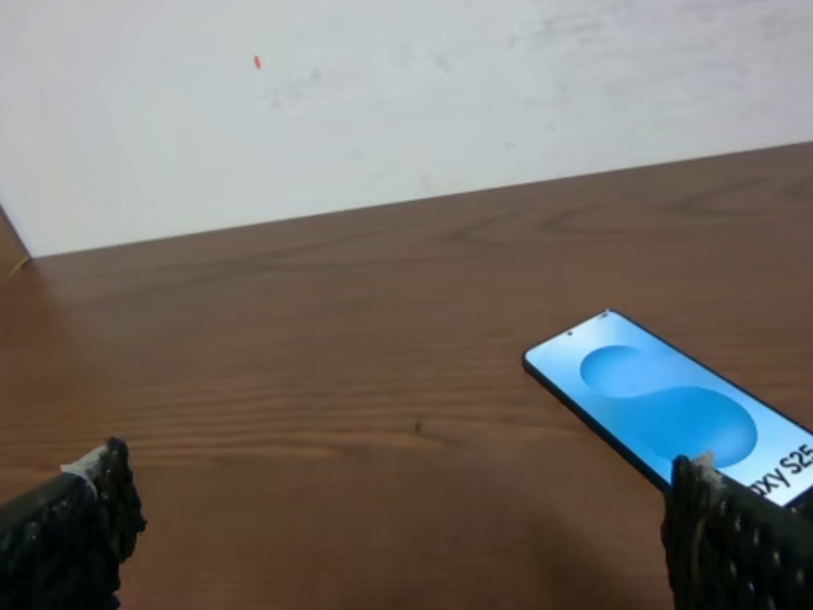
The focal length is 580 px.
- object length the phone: 15.4 cm
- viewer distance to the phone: 29.6 cm
